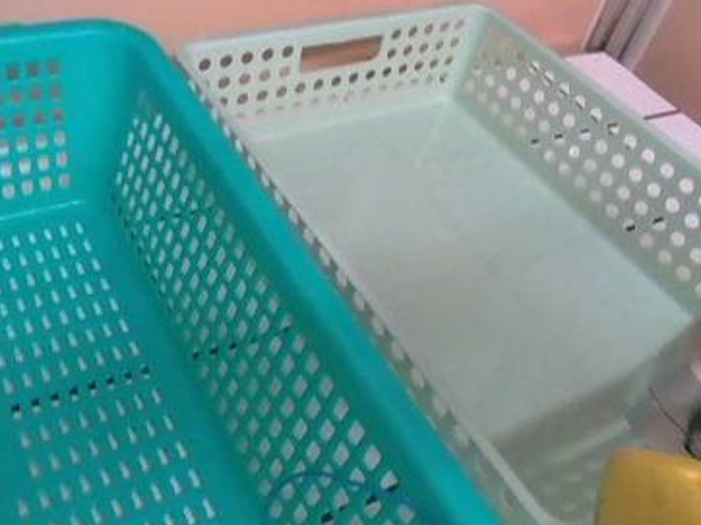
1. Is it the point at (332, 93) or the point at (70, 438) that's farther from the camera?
The point at (332, 93)
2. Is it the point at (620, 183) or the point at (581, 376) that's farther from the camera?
The point at (620, 183)
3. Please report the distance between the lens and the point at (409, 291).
451 millimetres
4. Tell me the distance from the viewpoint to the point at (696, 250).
481 millimetres
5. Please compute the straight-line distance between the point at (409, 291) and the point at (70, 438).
205 millimetres
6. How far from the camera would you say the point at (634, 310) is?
484 millimetres
